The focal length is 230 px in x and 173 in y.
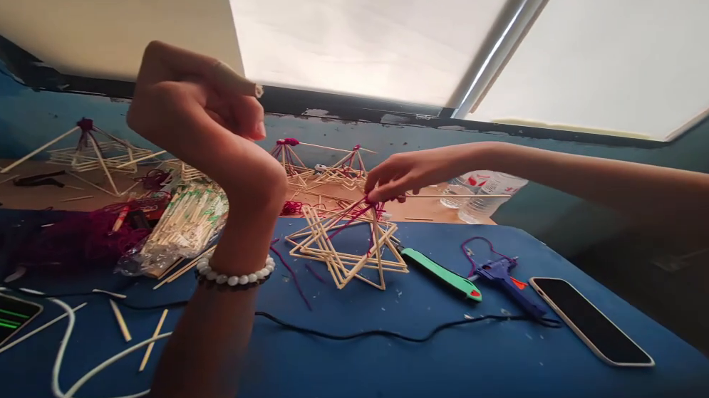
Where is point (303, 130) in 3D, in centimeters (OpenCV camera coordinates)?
(-14.6, -25.7, 61.7)

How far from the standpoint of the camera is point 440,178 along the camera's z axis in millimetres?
258

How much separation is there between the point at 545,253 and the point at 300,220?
22.04 inches

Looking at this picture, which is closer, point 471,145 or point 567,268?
point 471,145

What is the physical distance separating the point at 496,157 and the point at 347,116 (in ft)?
1.539

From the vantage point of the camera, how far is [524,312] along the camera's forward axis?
406 millimetres

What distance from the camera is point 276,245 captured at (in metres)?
0.408

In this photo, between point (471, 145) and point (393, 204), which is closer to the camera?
point (471, 145)

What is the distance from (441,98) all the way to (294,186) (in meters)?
0.511

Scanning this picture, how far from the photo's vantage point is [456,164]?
24.9cm

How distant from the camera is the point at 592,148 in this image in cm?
95.3

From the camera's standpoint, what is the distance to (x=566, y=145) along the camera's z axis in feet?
3.069

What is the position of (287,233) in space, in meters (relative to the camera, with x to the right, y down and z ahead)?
(-0.132, 0.088, 0.436)

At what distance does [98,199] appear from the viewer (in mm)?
428

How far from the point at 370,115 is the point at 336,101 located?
107 mm

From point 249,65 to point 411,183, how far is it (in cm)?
54.5

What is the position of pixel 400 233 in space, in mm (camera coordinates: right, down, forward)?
(99, 99, 516)

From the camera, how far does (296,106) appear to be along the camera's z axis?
55.5 cm

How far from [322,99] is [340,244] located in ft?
1.633

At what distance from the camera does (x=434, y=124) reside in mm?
693
